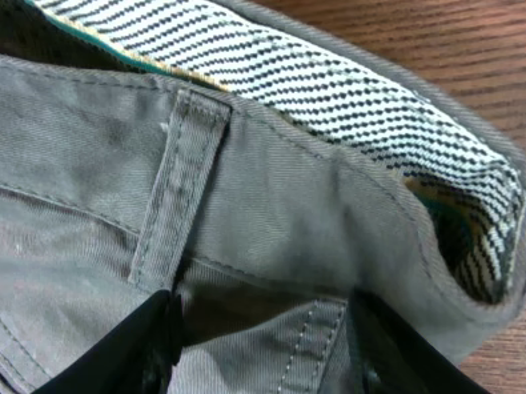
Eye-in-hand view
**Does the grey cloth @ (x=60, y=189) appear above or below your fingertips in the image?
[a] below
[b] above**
b

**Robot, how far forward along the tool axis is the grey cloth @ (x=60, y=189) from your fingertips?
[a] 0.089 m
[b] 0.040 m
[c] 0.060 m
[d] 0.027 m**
b

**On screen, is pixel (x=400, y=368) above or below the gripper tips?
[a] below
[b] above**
a

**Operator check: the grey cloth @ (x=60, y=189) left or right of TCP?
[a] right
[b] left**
b

